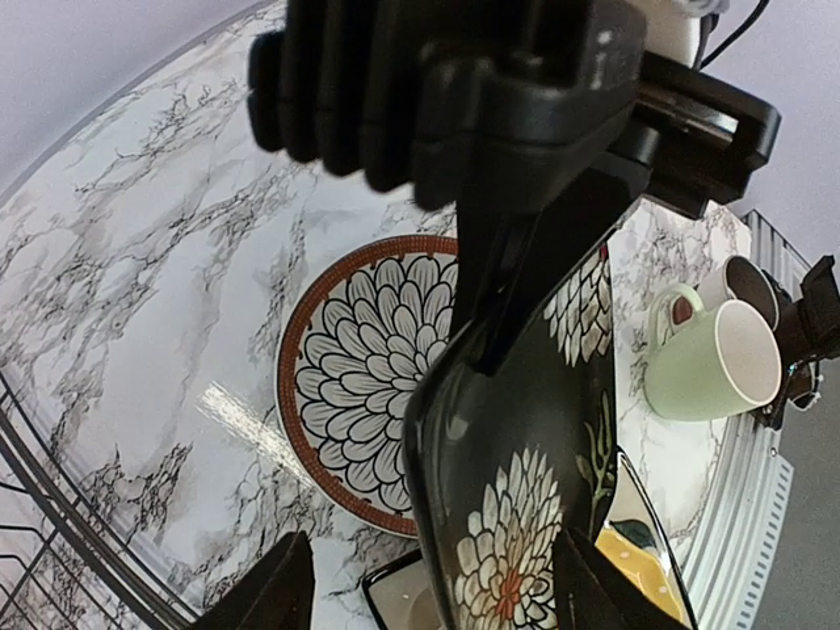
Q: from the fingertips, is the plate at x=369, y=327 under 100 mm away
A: No.
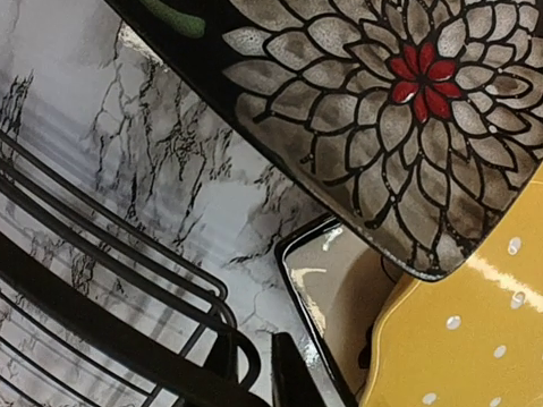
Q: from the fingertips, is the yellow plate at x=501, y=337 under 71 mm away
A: No.
